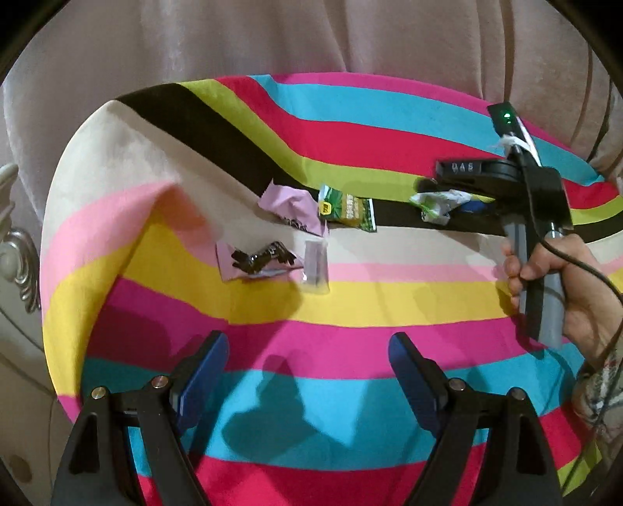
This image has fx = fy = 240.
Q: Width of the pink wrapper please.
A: The physical width of the pink wrapper comes out to 36 mm.
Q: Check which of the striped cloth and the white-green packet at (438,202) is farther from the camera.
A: In terms of distance to the camera, between the striped cloth and the white-green packet at (438,202) the larger belongs to the white-green packet.
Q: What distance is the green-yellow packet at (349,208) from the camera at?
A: In this image, the depth of the green-yellow packet at (349,208) is roughly 257 mm.
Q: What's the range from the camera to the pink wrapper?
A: The pink wrapper lies at roughly 235 mm from the camera.
